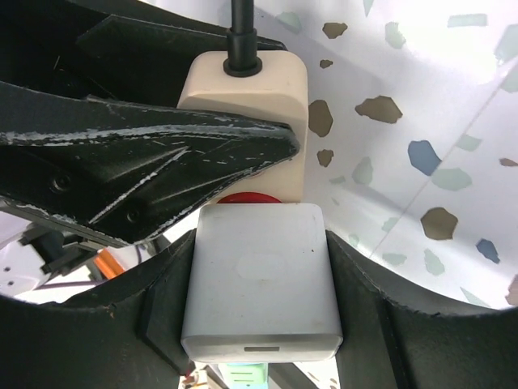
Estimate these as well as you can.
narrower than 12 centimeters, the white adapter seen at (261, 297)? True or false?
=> true
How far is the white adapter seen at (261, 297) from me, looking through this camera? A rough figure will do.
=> I'd say 11 centimeters.
